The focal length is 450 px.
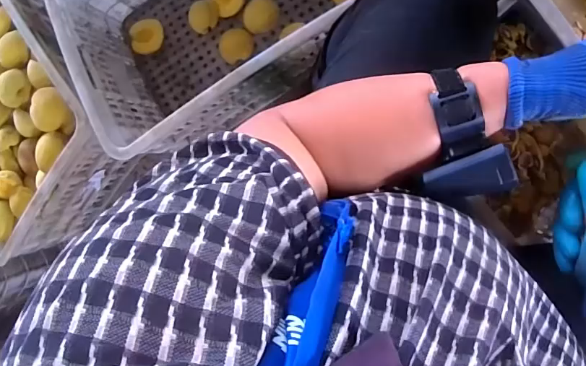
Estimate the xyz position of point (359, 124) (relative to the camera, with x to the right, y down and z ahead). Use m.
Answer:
(0.049, -0.042, 0.320)

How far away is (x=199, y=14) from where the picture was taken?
0.82m

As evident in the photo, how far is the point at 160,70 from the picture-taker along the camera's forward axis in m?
0.87

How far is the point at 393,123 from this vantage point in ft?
1.04

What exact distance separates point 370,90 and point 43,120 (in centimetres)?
57.7

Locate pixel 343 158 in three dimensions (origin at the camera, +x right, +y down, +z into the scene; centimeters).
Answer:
(3.7, -1.8, 32.9)

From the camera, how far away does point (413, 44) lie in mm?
410

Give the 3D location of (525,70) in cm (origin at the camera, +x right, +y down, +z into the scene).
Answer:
(17.2, -8.0, 29.0)

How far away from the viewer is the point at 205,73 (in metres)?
0.87

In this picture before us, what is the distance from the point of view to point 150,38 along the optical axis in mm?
836

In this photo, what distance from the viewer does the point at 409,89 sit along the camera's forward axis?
0.31m

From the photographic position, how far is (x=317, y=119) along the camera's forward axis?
326 mm

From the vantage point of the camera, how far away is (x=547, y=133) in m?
0.72
